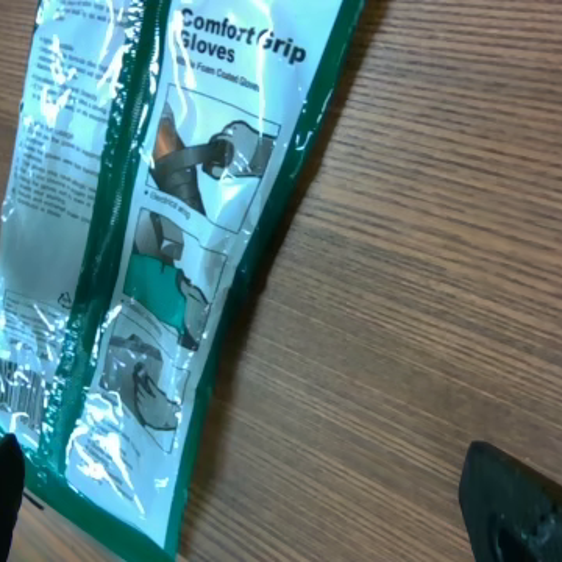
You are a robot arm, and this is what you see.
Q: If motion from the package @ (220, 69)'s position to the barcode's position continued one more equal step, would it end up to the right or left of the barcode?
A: left
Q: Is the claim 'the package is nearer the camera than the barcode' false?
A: no
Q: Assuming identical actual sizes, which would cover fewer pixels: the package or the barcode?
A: the barcode
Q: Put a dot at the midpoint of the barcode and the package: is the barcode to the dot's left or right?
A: left
